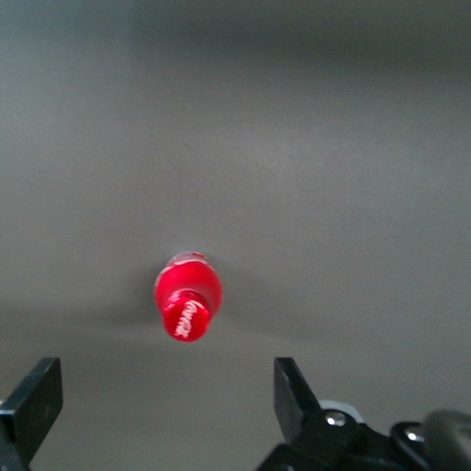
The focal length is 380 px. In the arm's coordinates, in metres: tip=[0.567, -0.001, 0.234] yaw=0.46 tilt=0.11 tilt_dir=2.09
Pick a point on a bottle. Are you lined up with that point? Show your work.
Bottle: at (181, 309)
Where the gripper would land: (171, 328)
Error right in the image: about 0.006 m
Error up in the image: about 0.010 m
Image right, in the arm's axes = (cos(yaw), sin(yaw)) = (cos(0.46), sin(0.46)) = (0.896, 0.444)
Image up, in the arm's axes = (-sin(yaw), cos(yaw)) = (-0.444, 0.896)
Move = error right * image right + error up * image up = 0.006 * (0.896, 0.444) + 0.010 * (-0.444, 0.896) = (0.001, 0.012) m
New position = tip + move = (0.567, -0.001) + (0.001, 0.012) = (0.568, 0.011) m
Distance to move = sqrt(0.001^2 + 0.012^2) = 0.012 m
Lined up (within 0.02 m)? 0.012 < 0.02, so yes
